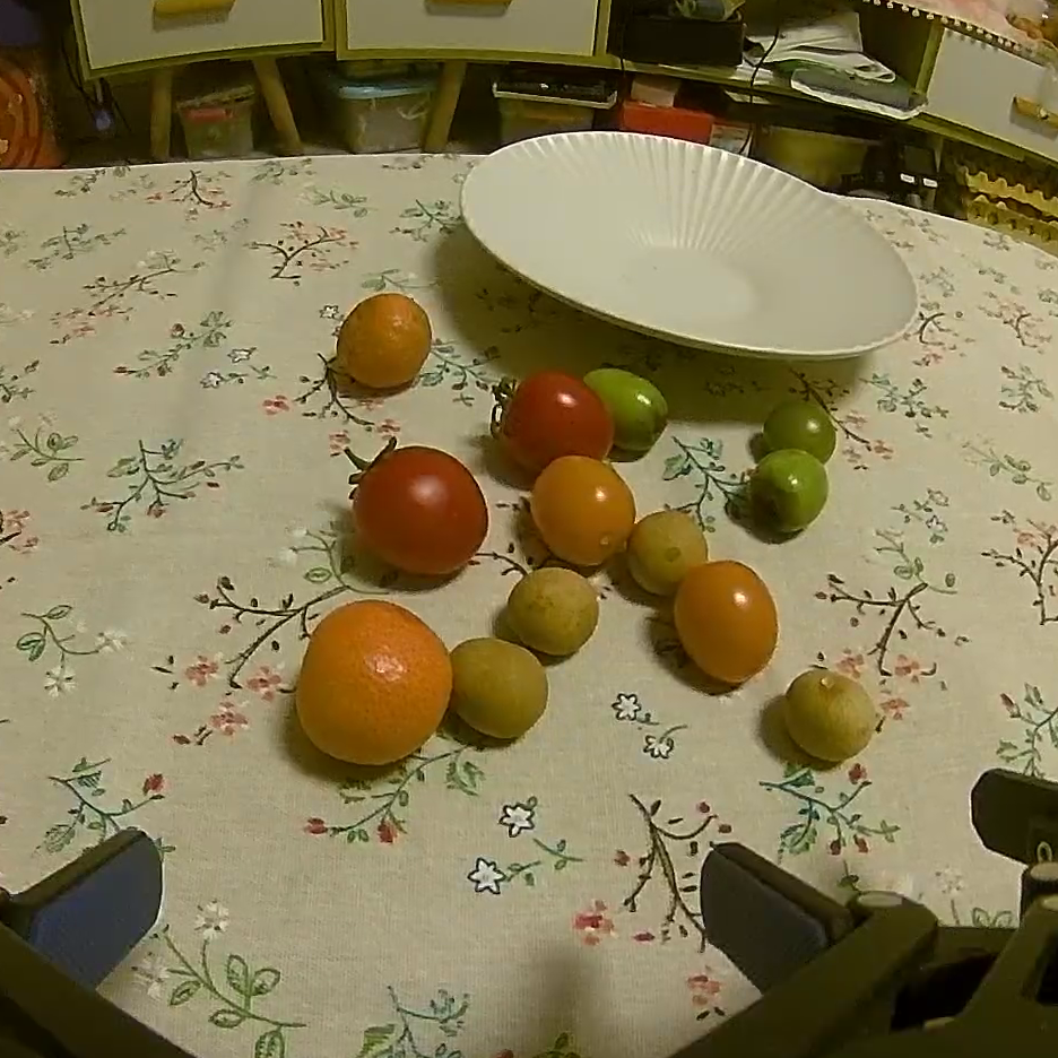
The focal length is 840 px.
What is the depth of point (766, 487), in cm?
25.9
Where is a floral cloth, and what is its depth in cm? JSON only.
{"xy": [14, 609], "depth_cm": 25.3}
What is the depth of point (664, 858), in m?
0.210
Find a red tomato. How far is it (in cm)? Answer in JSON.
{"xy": [554, 416], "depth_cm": 26.7}
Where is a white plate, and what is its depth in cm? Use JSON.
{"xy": [667, 237], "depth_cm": 37.4}
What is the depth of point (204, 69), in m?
1.030
